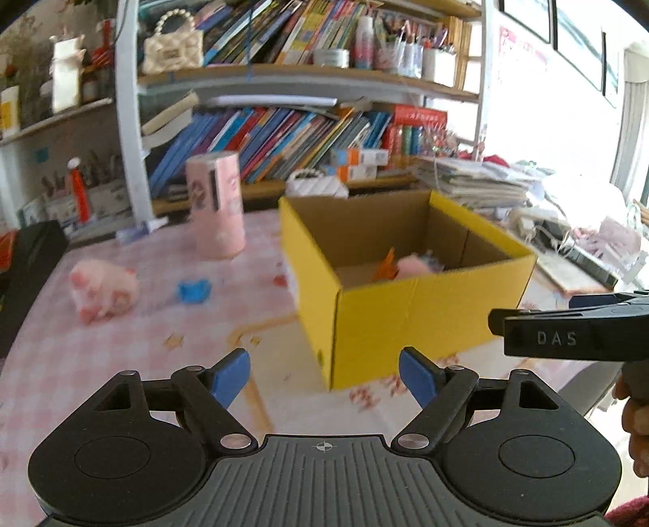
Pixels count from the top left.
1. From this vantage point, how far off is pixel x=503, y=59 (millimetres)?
940 mm.
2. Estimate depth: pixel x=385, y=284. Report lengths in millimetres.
212 mm.
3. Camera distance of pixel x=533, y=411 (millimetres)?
62 mm.
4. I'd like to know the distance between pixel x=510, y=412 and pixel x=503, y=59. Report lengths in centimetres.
157.7 cm.
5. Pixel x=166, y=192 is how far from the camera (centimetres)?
59.8 cm.
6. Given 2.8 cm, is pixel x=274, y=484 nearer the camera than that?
No.
